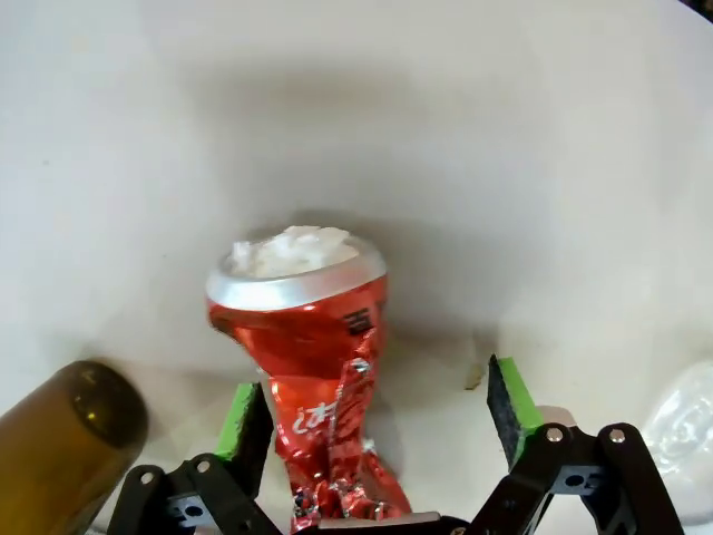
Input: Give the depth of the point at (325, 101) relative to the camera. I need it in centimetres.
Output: 13.1 cm
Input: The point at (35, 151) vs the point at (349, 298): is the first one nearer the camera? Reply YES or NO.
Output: NO
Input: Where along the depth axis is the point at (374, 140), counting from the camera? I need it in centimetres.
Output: 13.4 cm
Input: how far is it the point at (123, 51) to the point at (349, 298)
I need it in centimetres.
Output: 13.3 cm
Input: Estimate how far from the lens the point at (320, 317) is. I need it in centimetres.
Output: 10.3 cm
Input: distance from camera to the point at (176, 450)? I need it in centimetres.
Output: 16.8 cm
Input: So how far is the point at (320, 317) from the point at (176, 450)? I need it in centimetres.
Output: 12.5 cm
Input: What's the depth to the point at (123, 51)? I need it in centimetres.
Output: 12.5 cm
